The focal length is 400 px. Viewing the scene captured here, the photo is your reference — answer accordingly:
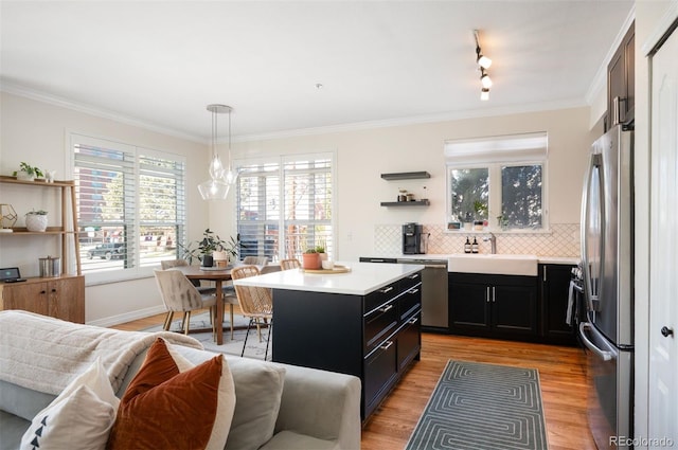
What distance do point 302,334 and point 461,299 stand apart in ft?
8.64

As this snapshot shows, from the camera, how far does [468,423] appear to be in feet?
8.65

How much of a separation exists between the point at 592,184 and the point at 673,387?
1216mm

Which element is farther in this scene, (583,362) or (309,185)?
(309,185)

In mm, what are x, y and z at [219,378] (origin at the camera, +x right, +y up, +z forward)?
(-346, -446, 1148)

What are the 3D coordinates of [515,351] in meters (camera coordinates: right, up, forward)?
(1.84, -1.31, 4.12)

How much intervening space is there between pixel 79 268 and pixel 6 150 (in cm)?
142

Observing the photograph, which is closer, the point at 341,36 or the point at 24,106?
the point at 341,36

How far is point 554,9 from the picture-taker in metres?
2.73

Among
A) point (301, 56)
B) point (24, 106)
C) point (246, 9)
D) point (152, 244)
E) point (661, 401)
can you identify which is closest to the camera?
point (661, 401)

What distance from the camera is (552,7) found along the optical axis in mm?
2715

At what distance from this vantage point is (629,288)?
1914 millimetres

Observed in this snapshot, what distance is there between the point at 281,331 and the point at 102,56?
2.86 metres

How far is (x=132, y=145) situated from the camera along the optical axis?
5.48m

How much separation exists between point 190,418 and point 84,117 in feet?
16.5

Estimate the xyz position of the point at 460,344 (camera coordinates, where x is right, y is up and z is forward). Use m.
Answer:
(1.33, -1.31, 4.34)

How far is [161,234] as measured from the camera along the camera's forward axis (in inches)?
235

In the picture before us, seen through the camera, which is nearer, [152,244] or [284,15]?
[284,15]

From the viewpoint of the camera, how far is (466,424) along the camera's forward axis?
2625 millimetres

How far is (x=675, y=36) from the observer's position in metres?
1.51

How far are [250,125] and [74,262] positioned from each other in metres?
2.91

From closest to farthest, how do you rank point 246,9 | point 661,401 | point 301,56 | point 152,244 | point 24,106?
point 661,401 → point 246,9 → point 301,56 → point 24,106 → point 152,244

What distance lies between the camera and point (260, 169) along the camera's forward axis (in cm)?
654
